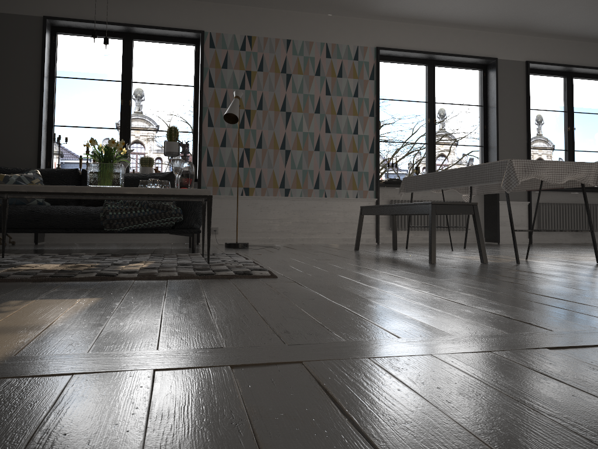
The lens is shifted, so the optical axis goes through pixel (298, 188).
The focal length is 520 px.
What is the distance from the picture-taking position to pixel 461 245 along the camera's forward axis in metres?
6.55

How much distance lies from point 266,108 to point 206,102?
74cm

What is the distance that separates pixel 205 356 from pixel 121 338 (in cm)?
30

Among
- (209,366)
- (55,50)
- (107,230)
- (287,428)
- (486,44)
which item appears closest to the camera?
(287,428)

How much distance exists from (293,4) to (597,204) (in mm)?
5414

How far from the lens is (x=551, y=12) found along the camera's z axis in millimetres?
6639

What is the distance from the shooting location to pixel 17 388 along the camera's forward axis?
95 cm

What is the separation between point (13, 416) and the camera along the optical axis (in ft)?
2.69

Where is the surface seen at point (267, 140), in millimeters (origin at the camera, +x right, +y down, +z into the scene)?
(-401, -611, 6514)

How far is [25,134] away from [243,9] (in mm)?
3001

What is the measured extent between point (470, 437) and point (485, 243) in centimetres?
701

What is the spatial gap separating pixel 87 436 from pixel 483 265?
3408 millimetres

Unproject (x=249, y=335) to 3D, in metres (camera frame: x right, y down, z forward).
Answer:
(-0.13, 0.40, 1.41)

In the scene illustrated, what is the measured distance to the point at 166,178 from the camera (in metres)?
5.15

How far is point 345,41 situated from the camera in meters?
6.83

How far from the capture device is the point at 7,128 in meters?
5.83

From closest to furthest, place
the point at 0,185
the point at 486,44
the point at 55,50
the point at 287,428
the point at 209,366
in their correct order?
the point at 287,428 → the point at 209,366 → the point at 0,185 → the point at 55,50 → the point at 486,44

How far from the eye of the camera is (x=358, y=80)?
270 inches

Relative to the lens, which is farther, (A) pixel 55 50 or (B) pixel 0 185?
(A) pixel 55 50

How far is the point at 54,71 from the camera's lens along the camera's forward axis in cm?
616

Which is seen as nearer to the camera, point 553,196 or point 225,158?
point 225,158

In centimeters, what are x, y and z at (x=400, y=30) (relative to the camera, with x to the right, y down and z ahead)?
(139, -215, 703)

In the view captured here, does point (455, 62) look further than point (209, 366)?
Yes
